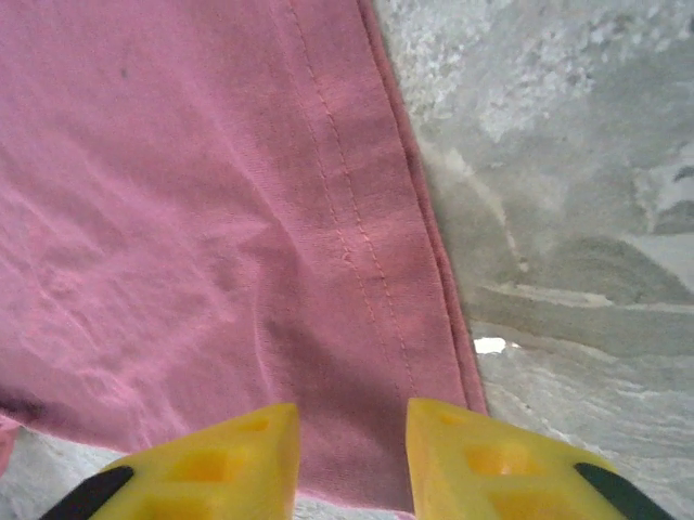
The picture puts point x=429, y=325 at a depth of 11 cm.
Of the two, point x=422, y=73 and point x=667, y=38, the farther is point x=422, y=73.
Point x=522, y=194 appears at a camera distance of 9 cm.
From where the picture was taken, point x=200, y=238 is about 15 cm away.
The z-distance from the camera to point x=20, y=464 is 47 cm.
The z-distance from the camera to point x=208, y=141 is 13 cm.
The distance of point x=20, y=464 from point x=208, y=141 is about 54 cm.
